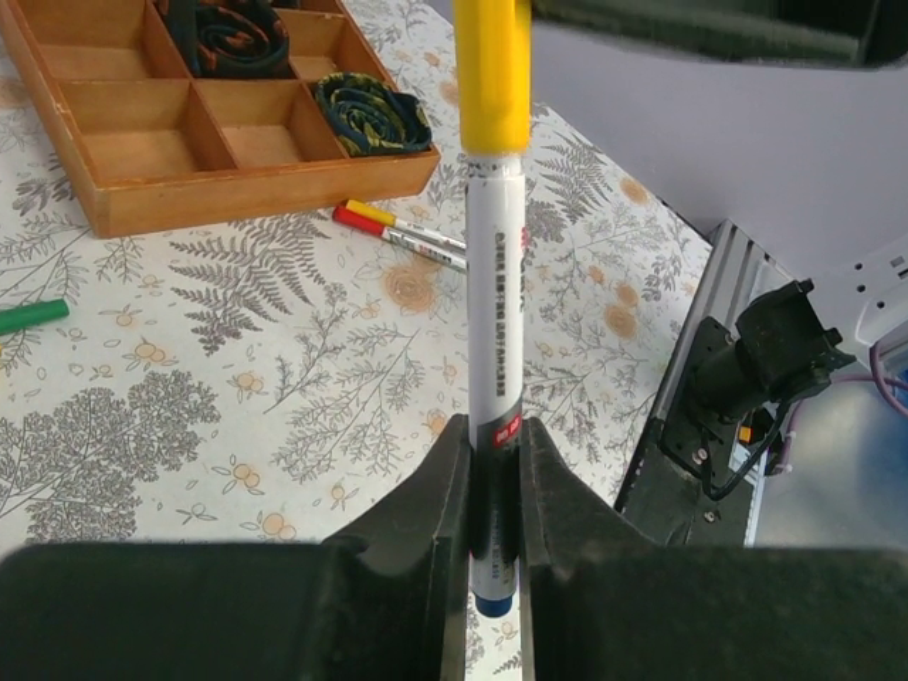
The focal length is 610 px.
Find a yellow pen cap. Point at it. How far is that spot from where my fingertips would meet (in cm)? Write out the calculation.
Where the fingertips would meet: pixel (495, 426), depth ≈ 14.9 cm
Yellow pen cap: pixel (497, 27), depth ≈ 8.3 cm
Forward = object depth − fingertip depth = 8.3 − 14.9 = -6.6 cm
Right of the fingertips ≈ 0.1 cm
Down from the fingertips ≈ -6.3 cm
Straight-line distance = √(forward² + right² + down²) = √((-6.6)² + 0.1² + (-6.3)²) = 9.1 cm
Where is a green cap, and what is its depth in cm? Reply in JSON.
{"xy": [13, 319], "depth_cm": 33.4}
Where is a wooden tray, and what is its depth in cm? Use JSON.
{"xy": [187, 149], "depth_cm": 45.5}
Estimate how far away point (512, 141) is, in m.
0.09
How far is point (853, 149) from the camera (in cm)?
70.1
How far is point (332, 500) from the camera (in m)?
0.38
